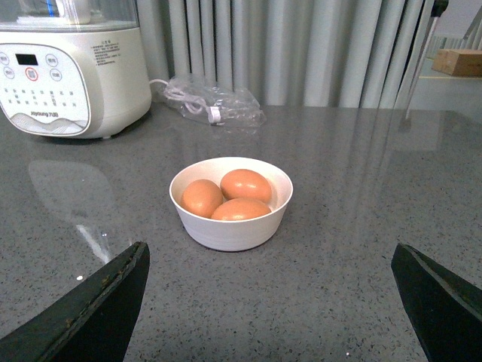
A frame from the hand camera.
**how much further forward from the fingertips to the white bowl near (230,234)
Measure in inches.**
4.8

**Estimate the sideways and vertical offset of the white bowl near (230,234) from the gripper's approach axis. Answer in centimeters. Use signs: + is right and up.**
[-1.8, -9.3]

